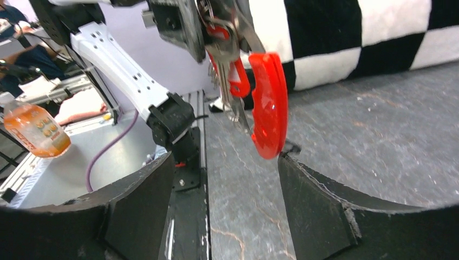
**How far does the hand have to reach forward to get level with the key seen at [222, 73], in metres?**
0.016

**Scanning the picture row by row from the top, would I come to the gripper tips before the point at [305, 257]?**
yes

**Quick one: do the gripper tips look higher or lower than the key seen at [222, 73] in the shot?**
lower

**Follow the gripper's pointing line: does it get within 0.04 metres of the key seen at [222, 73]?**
no

